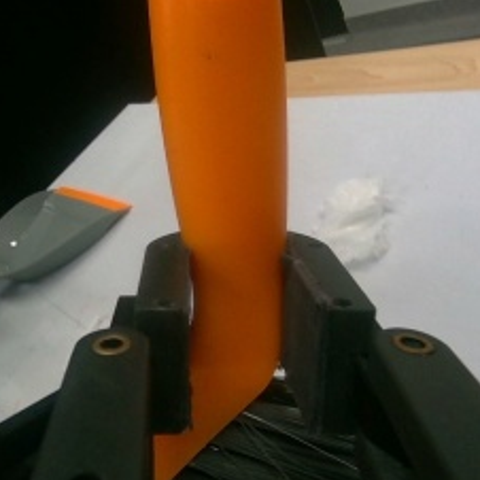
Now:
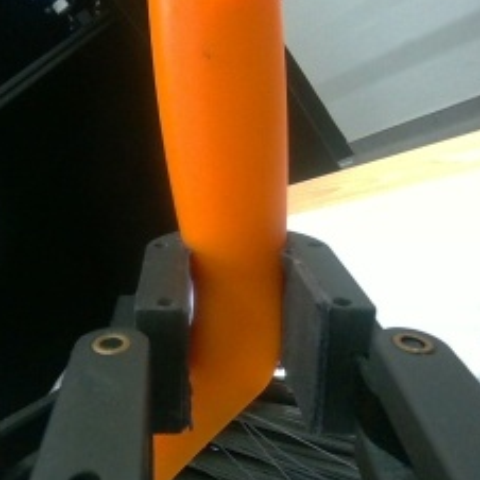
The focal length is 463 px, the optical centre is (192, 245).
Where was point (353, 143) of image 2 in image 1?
[350, 20]
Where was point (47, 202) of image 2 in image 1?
[10, 41]
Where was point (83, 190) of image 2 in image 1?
[49, 32]
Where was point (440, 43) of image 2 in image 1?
out of view
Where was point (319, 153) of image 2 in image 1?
[310, 27]
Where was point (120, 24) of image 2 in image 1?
out of view
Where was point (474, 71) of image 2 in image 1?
out of view
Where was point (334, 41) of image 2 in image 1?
out of view
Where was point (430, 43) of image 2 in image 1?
out of view
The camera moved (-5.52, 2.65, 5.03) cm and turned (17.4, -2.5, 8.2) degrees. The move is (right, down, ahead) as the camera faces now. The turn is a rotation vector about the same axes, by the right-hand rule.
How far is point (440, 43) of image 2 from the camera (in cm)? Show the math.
In image 1: out of view, so can't triangulate
Depth: about 147.2 cm
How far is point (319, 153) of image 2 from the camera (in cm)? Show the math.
In image 1: (310, 27)
Lens distortion: small
Without the rotation = (310, 27) rotated by (-17.4, 2.5, -8.2) degrees = (300, 165)
Shift in x = 300 - 319 = -19 px
Pixels from centre = 300 - 192 = 108 px
Depth = (focal length * move right - pixels from centre * move ahead) / shift = (463 * (-5.52) - 108 * 5.03) / (-19) = (-2555.76 - 543.24) / (-19) = -3099 / (-19) = 163.1 cm
